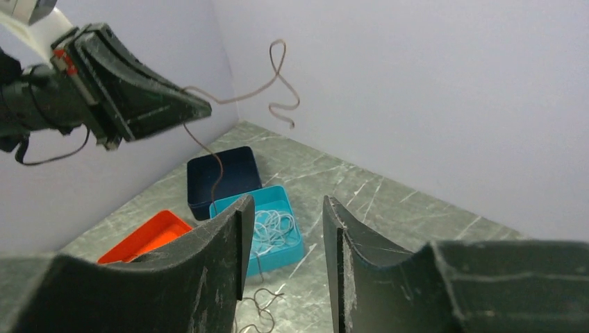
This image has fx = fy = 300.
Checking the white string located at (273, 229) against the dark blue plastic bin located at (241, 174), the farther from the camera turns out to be the dark blue plastic bin.
